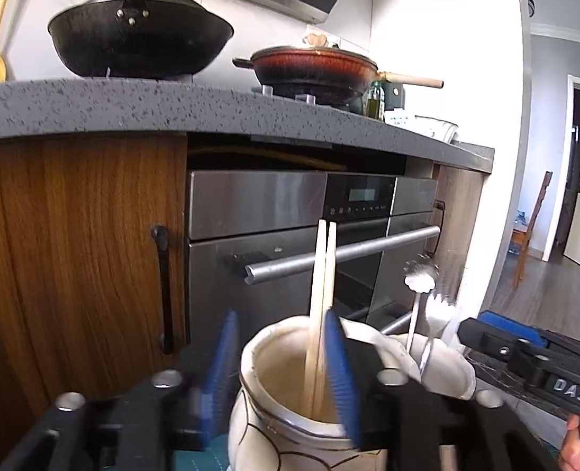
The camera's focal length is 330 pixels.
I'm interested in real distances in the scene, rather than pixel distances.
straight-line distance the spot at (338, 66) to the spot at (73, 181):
59.7 centimeters
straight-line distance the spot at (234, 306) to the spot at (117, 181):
21.2 centimeters
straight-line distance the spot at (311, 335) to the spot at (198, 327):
24.5 centimeters
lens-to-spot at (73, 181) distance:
23.5 centimeters
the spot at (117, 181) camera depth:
26.3 centimeters
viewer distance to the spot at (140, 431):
5.7 centimeters
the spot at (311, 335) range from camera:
16.6 centimeters
